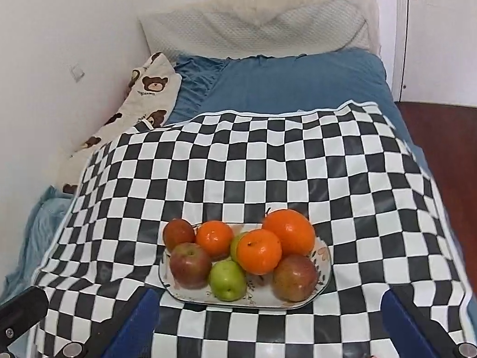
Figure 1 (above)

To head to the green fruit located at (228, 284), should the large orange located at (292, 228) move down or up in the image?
down
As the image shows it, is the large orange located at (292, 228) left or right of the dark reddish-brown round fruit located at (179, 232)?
right
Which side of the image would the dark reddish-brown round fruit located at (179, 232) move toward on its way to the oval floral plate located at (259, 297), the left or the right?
right
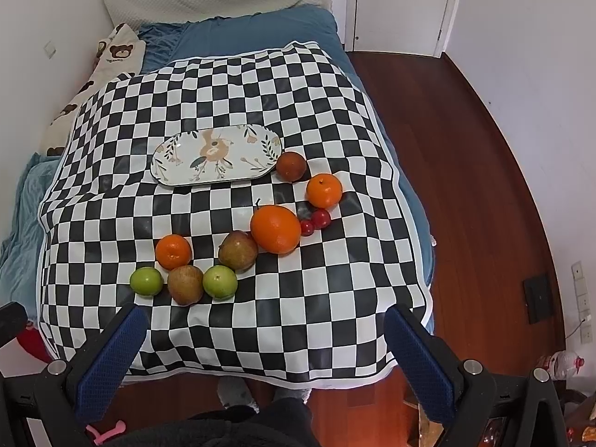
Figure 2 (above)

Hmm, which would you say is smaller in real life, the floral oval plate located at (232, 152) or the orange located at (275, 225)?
orange
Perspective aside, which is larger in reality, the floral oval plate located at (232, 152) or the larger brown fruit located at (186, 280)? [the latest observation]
floral oval plate
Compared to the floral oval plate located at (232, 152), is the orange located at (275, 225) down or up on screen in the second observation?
down
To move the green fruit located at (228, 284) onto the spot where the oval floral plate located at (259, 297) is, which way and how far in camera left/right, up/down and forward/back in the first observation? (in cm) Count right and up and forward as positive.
+4.2, -2.7, +2.8
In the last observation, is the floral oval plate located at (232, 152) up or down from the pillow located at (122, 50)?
down
